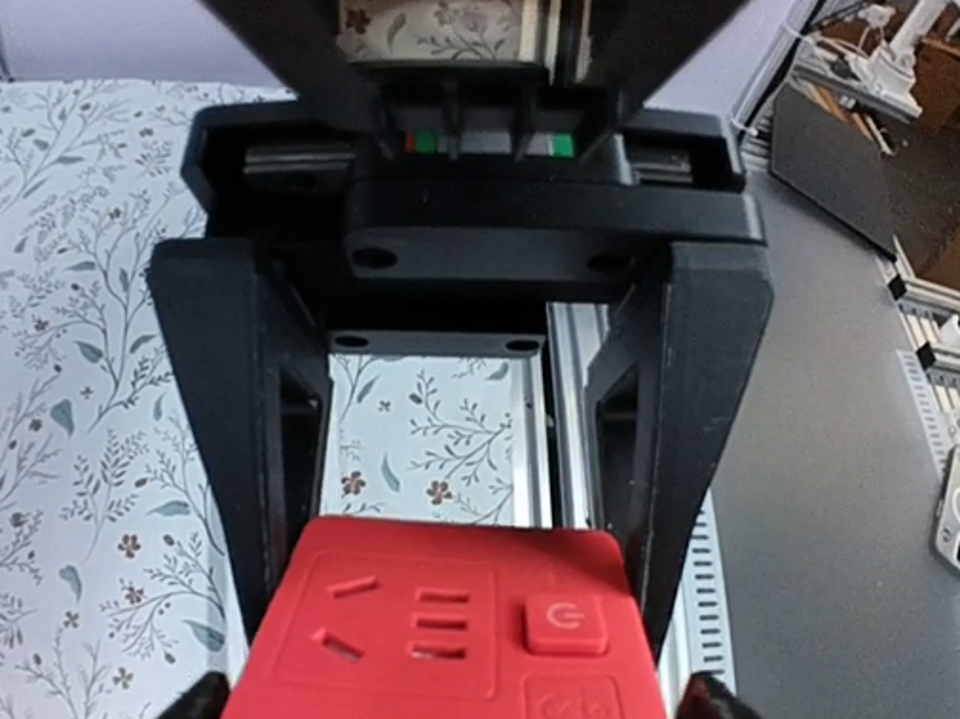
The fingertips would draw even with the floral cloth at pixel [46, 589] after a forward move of 21 centimetres.
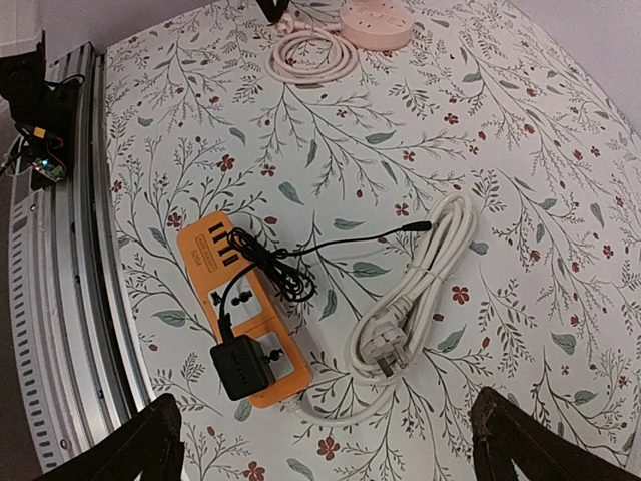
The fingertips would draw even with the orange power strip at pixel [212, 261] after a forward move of 17 centimetres.
